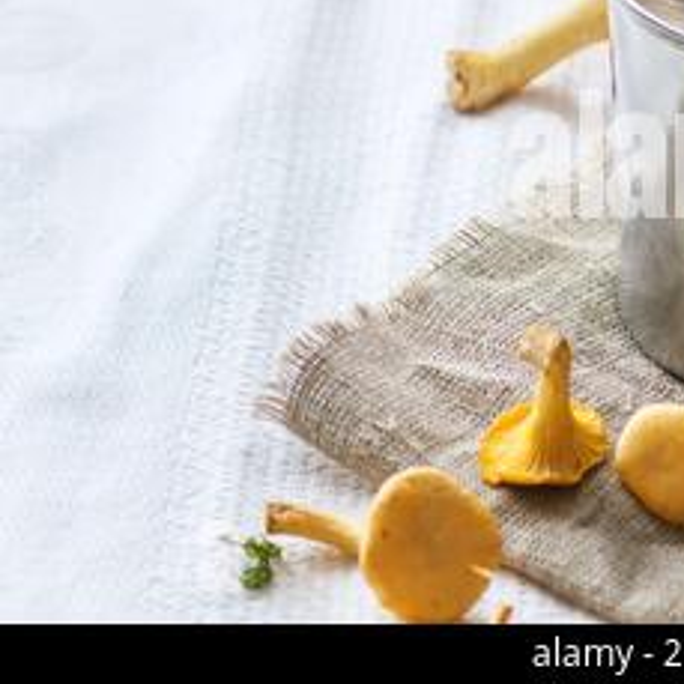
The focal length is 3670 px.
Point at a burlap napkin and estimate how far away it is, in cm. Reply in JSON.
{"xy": [569, 288], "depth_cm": 70.9}
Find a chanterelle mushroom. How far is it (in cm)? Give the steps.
Pixel: (410, 545)
Edges: (267, 509), (497, 563)
Span in pixels = √((497 - 267)² + (563 - 509)²) = 236 px
Physical span ≈ 4.0 cm
Depth = focal length · physical span / span in pixels = 3670 · 4.0 / 236 = 62.2 cm
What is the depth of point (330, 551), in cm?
65.2
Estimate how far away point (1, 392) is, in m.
0.701
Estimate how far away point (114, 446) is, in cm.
68.6
